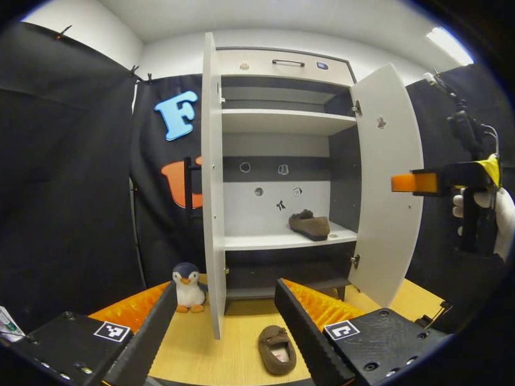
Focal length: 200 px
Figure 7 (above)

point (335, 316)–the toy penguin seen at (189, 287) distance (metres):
0.662
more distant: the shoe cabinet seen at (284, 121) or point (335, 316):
shoe cabinet seen at (284, 121)
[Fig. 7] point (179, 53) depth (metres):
1.279
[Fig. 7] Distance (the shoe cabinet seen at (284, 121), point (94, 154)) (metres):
0.794
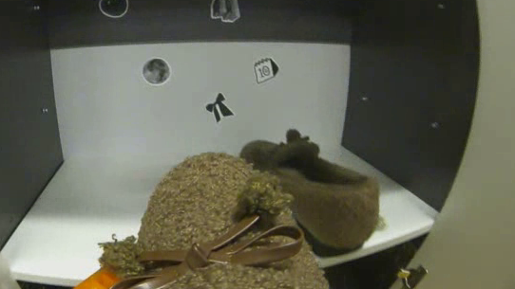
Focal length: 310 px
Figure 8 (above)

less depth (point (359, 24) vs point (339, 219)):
point (339, 219)
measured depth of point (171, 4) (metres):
0.376
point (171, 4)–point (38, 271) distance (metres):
0.411
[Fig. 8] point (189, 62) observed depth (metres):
0.418
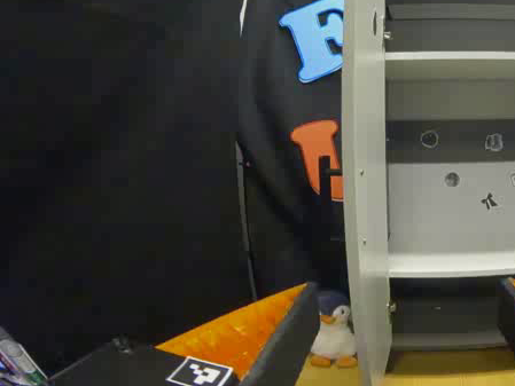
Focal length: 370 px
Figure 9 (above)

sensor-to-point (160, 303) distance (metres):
0.981
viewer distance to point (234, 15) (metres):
1.074
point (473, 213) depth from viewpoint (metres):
0.773
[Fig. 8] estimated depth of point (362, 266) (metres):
0.409
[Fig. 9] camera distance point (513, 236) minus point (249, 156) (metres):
-0.463
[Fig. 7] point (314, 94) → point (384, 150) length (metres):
0.392
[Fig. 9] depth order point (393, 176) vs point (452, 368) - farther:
point (393, 176)
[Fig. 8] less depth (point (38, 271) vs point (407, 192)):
point (38, 271)
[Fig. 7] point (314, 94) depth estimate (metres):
0.684
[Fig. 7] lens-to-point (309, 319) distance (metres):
0.086
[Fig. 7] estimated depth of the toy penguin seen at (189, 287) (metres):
0.605
